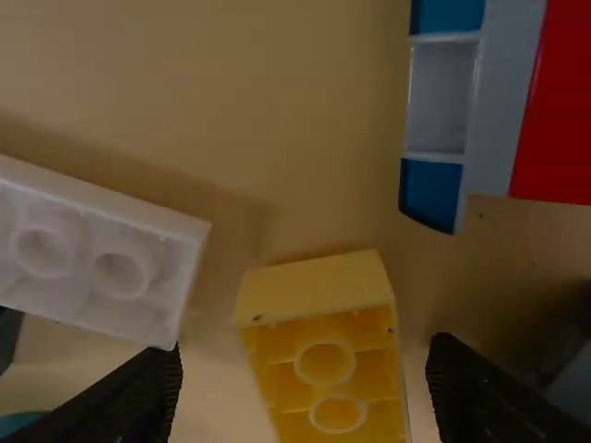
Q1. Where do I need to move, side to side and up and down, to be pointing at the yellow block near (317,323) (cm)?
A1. 0.2 centimeters right and 2.2 centimeters up

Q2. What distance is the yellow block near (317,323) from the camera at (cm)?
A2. about 7.4 centimeters

